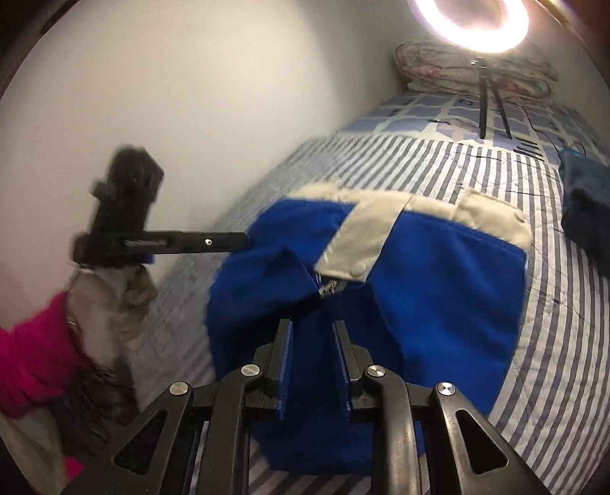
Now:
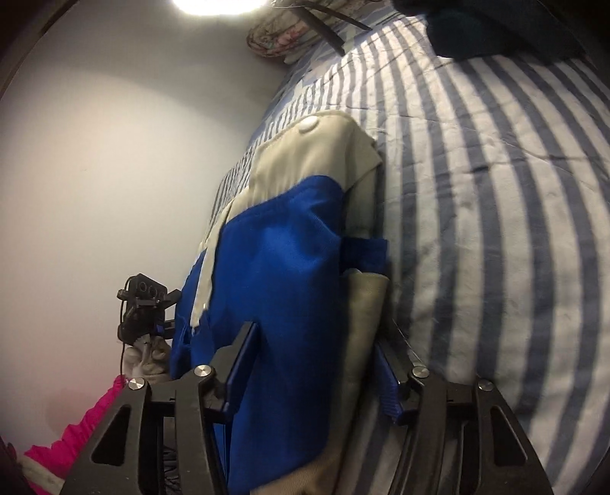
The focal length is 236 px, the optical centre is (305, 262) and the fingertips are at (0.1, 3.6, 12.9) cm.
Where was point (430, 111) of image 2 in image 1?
[545, 254]
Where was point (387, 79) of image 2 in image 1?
[526, 207]
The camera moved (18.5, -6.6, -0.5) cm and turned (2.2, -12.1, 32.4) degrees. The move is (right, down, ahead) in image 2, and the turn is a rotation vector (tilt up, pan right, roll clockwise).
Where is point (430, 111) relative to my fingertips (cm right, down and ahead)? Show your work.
Match in image 1: (545, 254)
Lens distortion: too large to triangulate
Depth by eye ≈ 11.7 cm
Right of the camera ≈ 8.3 cm
Down from the camera ≈ -10.1 cm
From the fingertips = (right, down, depth) − fingertips = (8.3, -10.1, 11.7) − (0.1, 3.6, 12.9) = (8.2, -13.7, -1.2) cm
Would closing now pinch that exact spot? no
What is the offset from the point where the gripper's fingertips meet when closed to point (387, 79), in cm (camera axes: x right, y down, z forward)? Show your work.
Match in image 1: (526, 207)
Lens distortion: too large to triangulate
Depth by eye ≈ 16.2 cm
Right of the camera ≈ 7.7 cm
Down from the camera ≈ -17.3 cm
From the fingertips = (right, down, depth) − fingertips = (7.7, -17.3, 16.2) − (0.1, 3.6, 12.9) = (7.6, -20.9, 3.3) cm
Would closing now pinch that exact spot? no
